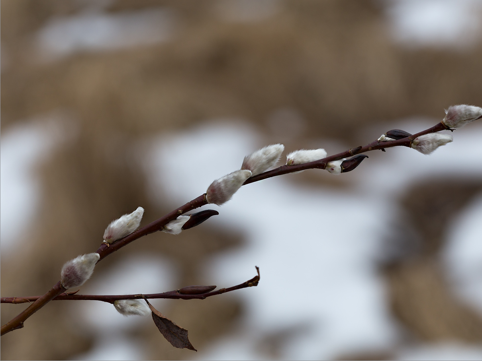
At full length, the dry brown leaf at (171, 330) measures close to 2.1 cm.
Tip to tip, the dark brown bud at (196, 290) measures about 1.1 cm.
